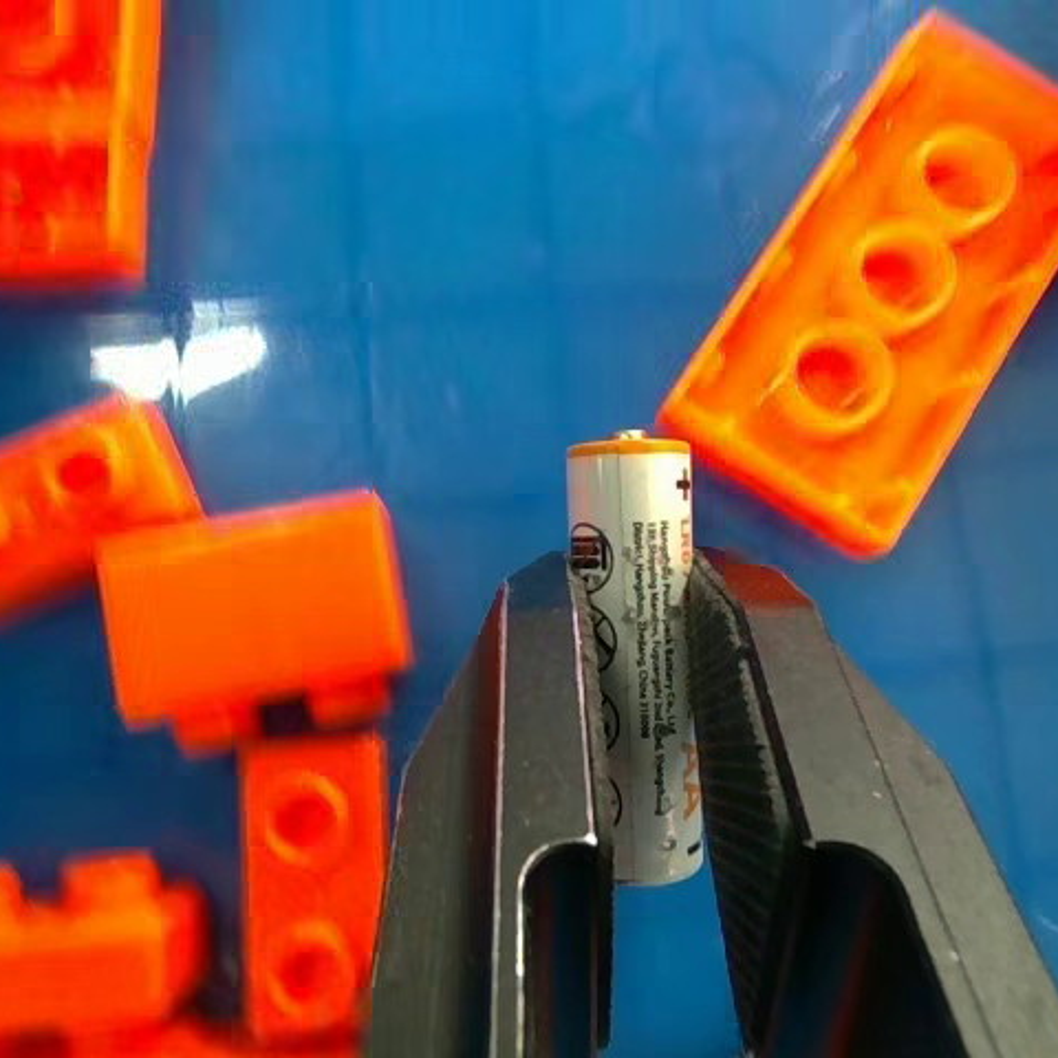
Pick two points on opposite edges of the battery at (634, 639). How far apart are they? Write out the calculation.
Actual size: about 5.0 cm
Opposite edges: (627, 433), (643, 882)
Size in pixels = sqrt((643 - 627)^2 + (882 - 433)^2) = 449 px
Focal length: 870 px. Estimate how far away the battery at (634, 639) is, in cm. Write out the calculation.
Depth = focal length * actual size / size in pixels = 870 * 5.0 / 449 = 9.7 cm
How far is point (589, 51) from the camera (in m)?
0.14
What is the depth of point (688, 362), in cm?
12.5
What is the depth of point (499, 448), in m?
0.13
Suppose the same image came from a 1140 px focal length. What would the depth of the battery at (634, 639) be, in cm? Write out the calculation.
Depth = focal length * actual size / size in pixels = 1140 * 5.0 / 449 = 12.7 cm
